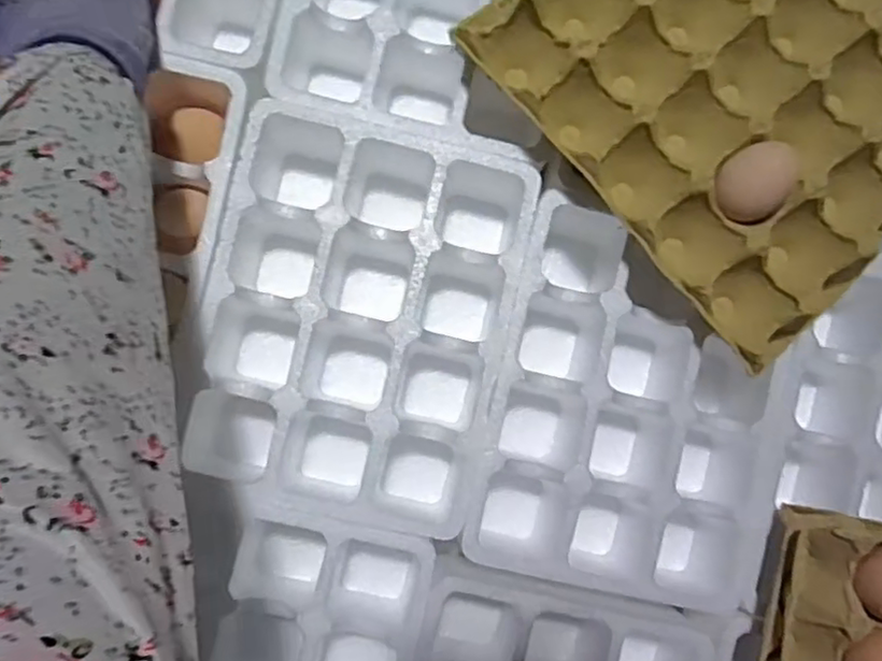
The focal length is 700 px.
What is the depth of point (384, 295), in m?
0.430
